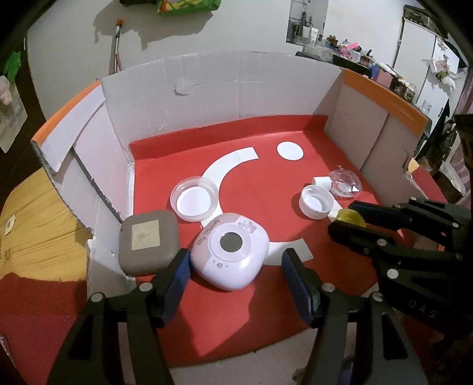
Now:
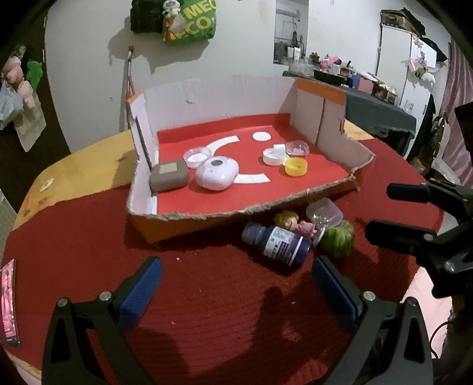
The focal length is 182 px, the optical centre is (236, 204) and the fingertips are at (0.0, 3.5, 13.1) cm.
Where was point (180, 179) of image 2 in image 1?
[167, 264]
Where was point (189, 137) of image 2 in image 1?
[182, 148]
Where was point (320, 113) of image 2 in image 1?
[378, 132]
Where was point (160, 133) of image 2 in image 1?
[134, 145]
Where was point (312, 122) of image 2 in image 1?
[361, 138]
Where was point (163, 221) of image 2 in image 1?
out of view
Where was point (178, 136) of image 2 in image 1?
[164, 147]
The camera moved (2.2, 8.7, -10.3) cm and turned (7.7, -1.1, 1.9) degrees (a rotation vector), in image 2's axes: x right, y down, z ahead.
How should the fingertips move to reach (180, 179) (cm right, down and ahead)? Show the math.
Same point in image 1: (167, 264)
Lens distortion: small
With the camera's turn undone = (167, 264) rotated by (-7.7, 1.1, -1.9) degrees = (170, 294)
Parallax in y = 294 - 179 = 115 px
Pixels from centre = 294 - 204 = 90 px
Depth = (focal length * move down - pixels from centre * move ahead) / parallax = (182 * 8.7 - 90 * (-10.3)) / 115 = (1583.4 - (-927)) / 115 = 2510.4 / 115 = 21.8 cm
Right of the camera: about -6.9 cm
Down from the camera: about -3.1 cm
From the fingertips = (right, down, depth) - fingertips = (-6.9, -3.1, 21.8) - (0.0, 3.5, 13.1) = (-6.9, -6.6, 8.7) cm
Between the fingers? no
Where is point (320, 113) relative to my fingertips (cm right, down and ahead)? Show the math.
Same point in image 1: (378, 132)
Lens distortion: too large to triangulate
Estimated depth: about 25.0 cm
Right of the camera: about 14.0 cm
Down from the camera: about -15.0 cm
From the fingertips = (right, down, depth) - fingertips = (14.0, -15.0, 25.0) - (0.0, 3.5, 13.1) = (14.0, -18.5, 11.9) cm
Between the fingers? no
